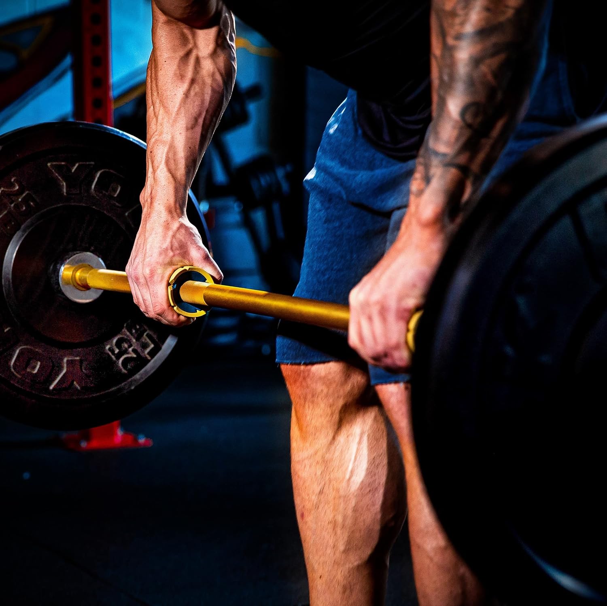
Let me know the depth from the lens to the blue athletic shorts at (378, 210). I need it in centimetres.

Its depth is about 150.0 centimetres.

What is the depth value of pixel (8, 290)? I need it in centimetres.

That's 177.5 centimetres.

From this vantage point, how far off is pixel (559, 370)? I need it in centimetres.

The depth is 117.8 centimetres.

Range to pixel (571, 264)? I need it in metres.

Approximately 1.159 metres.

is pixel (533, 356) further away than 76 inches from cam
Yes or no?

no

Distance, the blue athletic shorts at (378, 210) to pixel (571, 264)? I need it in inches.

That's roughly 15.5 inches.

